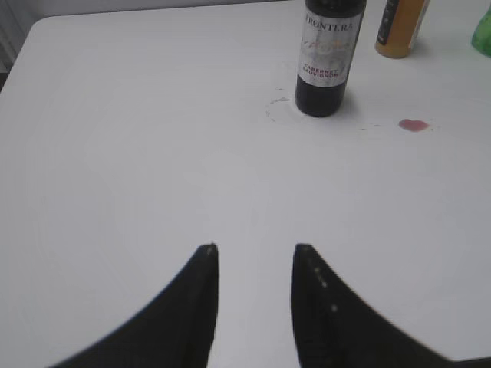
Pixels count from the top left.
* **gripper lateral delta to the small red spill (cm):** right by 19.0
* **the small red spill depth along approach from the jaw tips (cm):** 33.7
